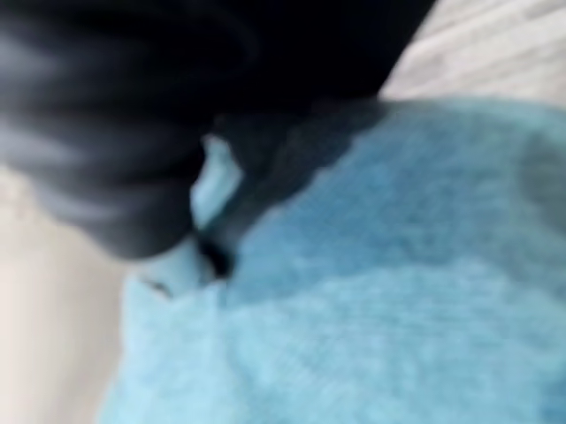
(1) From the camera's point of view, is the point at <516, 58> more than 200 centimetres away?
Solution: No
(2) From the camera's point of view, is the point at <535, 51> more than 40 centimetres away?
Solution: Yes
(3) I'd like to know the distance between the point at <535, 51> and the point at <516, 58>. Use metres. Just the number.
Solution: 0.044
